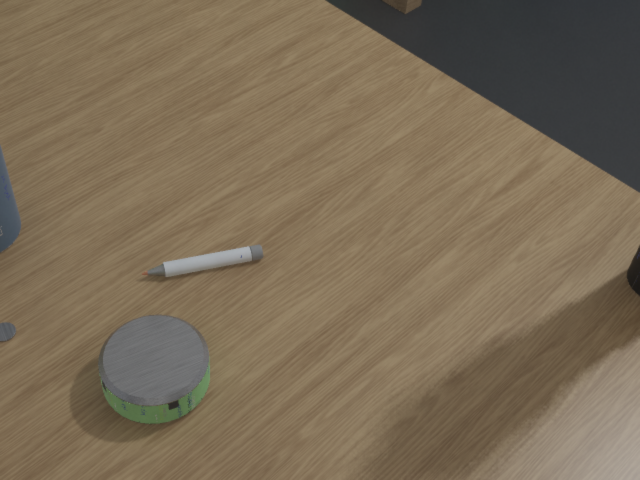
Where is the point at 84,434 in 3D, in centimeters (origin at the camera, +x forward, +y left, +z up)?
(69.4, 18.0, -14.8)

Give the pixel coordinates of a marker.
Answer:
(207, 261)

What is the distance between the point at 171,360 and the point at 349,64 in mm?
456

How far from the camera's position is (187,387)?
0.688 m

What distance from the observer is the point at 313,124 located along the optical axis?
37.37 inches

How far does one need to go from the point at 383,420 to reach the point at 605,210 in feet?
1.095

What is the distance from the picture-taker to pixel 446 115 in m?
0.972

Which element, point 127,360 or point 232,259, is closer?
point 127,360

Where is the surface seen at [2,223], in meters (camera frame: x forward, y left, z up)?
(0.786, 0.274, 0.014)

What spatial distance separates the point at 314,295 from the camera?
0.797 meters

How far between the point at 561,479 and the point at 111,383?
0.349 metres

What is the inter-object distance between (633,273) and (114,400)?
0.462 meters

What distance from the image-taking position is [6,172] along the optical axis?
775 millimetres

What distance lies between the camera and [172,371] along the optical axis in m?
0.695

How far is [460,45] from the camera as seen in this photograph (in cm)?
233.8

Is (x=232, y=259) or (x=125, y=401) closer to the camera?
(x=125, y=401)

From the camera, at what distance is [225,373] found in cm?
73.8

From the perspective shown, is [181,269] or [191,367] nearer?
[191,367]
